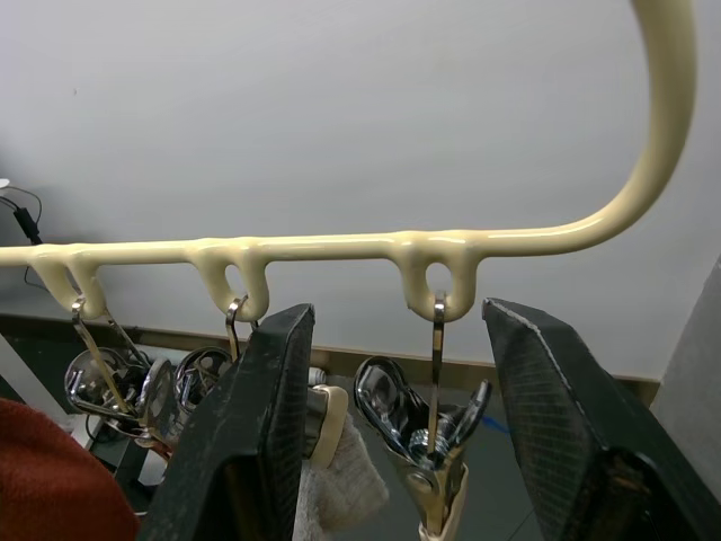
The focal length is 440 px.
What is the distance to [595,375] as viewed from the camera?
0.224ft

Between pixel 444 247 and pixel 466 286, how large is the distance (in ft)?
0.040

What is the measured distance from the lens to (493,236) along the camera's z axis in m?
0.104

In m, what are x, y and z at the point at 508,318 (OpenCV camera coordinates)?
(0.031, 0.011, 0.093)

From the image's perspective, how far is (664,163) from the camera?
0.081 meters

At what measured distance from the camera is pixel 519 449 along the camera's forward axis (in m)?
0.083

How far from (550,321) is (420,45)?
2.345 ft

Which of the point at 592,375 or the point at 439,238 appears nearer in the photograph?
the point at 592,375

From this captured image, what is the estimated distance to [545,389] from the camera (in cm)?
7.3

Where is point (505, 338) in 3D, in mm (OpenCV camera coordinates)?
(30, 15, 94)

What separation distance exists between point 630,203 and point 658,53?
0.092 ft

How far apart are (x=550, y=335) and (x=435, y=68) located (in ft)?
2.363

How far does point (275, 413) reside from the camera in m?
0.065

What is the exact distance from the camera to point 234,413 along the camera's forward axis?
0.064 meters

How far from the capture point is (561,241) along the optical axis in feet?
0.323

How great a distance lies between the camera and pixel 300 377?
0.085 meters

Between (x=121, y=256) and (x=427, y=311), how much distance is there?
0.093m

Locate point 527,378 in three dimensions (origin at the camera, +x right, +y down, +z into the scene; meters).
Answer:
(0.030, 0.020, 0.080)

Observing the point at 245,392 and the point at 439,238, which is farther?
the point at 439,238
